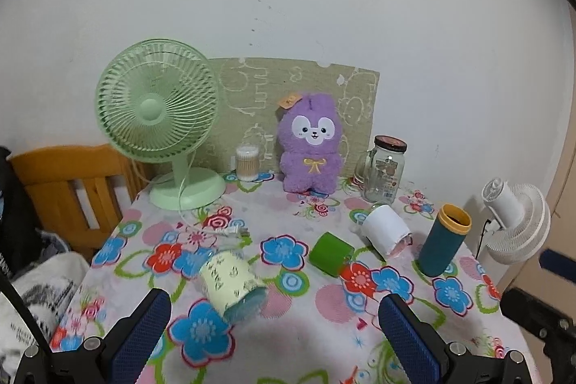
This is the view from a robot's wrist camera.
* **closer one (the cup at (452, 224), the purple plush toy):** the cup
* **object width the purple plush toy:** 12.2cm
* **point-to-point distance the cup at (452, 224)–the purple plush toy at (310, 129):** 32.7cm
